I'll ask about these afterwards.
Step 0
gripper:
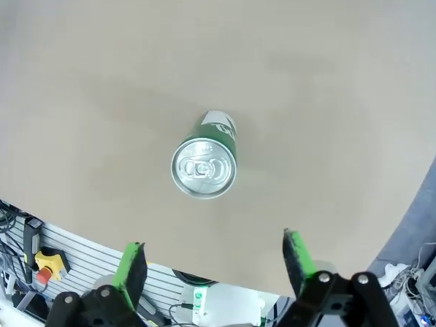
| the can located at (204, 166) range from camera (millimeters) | 204 |
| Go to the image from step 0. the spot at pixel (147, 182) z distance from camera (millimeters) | 361 |
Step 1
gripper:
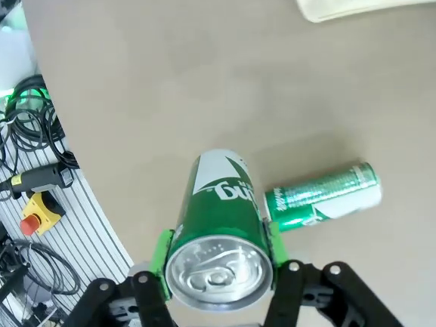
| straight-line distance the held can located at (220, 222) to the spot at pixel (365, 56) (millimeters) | 260 |
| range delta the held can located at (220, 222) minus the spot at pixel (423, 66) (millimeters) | -124 |
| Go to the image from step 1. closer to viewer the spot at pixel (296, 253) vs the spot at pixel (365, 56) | spot at pixel (365, 56) |
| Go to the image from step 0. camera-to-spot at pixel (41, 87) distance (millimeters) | 317 |
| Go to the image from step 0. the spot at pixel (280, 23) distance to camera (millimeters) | 274 |
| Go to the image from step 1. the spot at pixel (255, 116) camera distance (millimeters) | 300 |
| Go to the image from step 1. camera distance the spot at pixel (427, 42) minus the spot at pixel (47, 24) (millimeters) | -46 |
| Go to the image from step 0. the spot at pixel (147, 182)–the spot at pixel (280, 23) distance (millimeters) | 272 |
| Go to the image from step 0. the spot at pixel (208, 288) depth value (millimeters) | 568 |
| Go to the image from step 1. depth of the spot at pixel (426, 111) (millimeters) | 267 |
